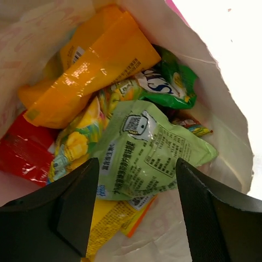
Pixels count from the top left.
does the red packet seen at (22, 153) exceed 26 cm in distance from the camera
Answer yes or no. No.
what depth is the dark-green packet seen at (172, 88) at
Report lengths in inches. 7.0 in.
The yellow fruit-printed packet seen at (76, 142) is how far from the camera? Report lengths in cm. 17.2 cm.
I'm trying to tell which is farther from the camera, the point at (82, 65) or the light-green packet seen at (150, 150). The point at (82, 65).
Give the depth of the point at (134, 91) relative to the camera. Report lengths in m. 0.183 m.
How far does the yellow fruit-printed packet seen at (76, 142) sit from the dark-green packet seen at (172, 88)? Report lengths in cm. 8.9 cm.
